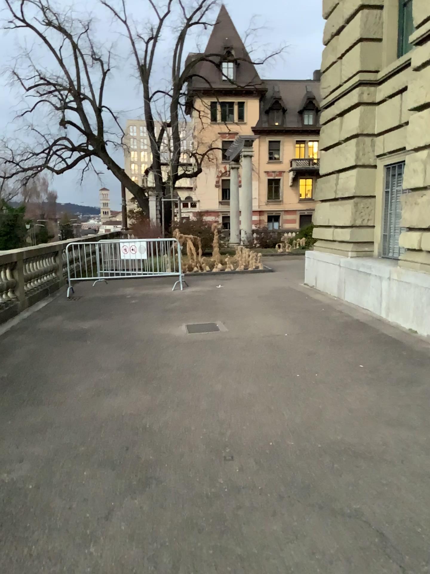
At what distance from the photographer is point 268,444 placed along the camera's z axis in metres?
3.10

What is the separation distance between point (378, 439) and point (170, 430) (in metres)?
1.41

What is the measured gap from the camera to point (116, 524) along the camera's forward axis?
7.71 ft

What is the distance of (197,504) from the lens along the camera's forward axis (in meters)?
2.49

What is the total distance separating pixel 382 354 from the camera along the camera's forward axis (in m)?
4.83

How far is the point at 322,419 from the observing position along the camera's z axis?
3.44 m

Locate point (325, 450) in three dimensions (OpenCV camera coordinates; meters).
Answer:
(0.70, 1.07, 2.99)

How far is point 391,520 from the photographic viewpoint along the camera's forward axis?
2301 millimetres

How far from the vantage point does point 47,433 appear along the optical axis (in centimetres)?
339

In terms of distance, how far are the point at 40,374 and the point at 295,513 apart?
3.16 m

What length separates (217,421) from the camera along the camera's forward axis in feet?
11.4

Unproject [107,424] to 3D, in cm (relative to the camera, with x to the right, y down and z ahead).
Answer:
(-79, 105, 350)

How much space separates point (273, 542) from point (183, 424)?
4.52ft

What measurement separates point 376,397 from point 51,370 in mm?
3125

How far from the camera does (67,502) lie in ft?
8.36

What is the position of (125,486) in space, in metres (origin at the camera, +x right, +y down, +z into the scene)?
(-0.50, 1.16, 2.68)
